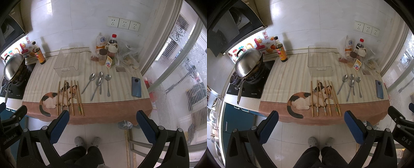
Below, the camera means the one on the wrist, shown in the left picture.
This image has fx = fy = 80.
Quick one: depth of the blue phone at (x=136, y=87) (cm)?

52.4

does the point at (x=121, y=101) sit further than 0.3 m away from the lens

Yes.

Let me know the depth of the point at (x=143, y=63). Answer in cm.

67.2

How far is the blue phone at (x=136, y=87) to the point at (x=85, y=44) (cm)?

54.1

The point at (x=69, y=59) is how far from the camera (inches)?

23.9

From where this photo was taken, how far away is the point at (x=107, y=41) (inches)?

22.9

